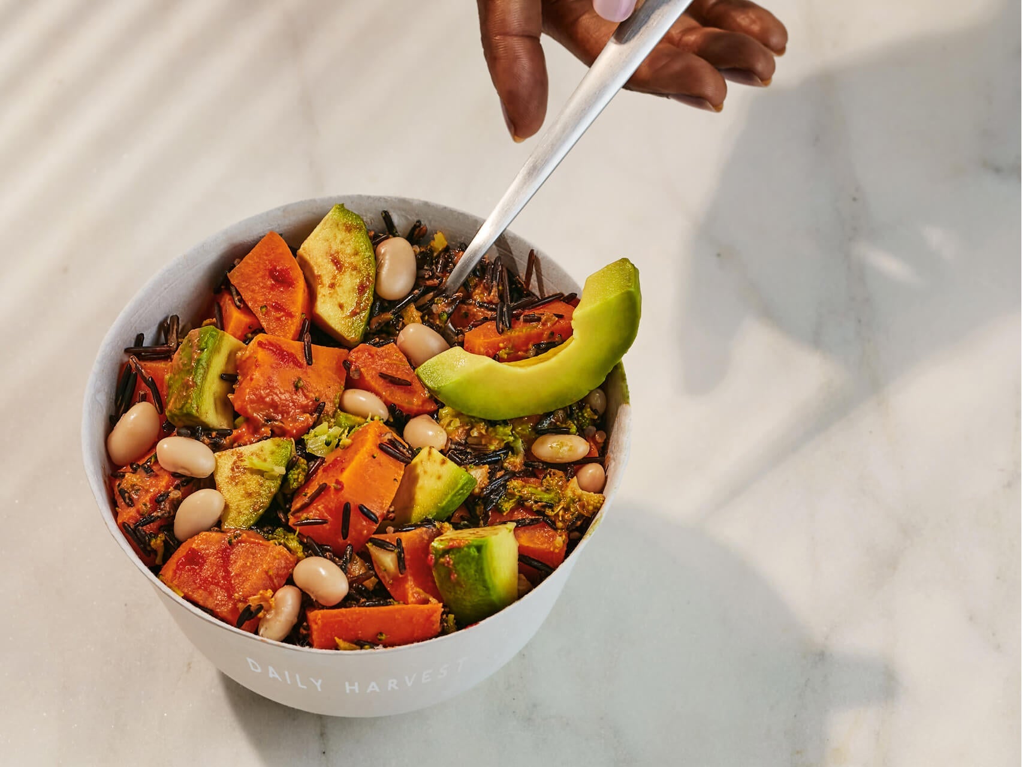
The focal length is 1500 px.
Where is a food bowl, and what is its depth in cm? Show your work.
Position in the image: (319, 666)
Edges: (229, 228), (417, 707)
Size in pixels = √((417 - 229)² + (707 - 228)²) = 515 px
Physical size ≈ 13.5 cm
Distance from the camera = focal length · physical size / size in pixels = 1500 · 13.5 / 515 = 39.3 cm
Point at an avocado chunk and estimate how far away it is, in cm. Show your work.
Position in the image: (552, 367)
Edges: (450, 406), (640, 308)
Size in pixels = √((640 - 450)² + (406 - 308)²) = 214 px
Physical size ≈ 5.6 cm
Distance from the camera = focal length · physical size / size in pixels = 1500 · 5.6 / 214 = 39.3 cm
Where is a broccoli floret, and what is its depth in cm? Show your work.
Position in the image: (552, 498)
Edges: (505, 491), (600, 506)
Size in pixels = √((600 - 505)² + (506 - 491)²) = 96 px
Physical size ≈ 2.5 cm
Distance from the camera = focal length · physical size / size in pixels = 1500 · 2.5 / 96 = 39.1 cm
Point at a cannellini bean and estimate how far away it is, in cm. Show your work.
Position in the image: (133, 433)
Edges: (114, 462), (152, 404)
Size in pixels = √((152 - 114)² + (462 - 404)²) = 69 px
Physical size ≈ 1.8 cm
Distance from the camera = focal length · physical size / size in pixels = 1500 · 1.8 / 69 = 39.1 cm
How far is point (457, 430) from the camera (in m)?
0.399
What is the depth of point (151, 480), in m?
0.388
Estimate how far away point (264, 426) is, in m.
0.394
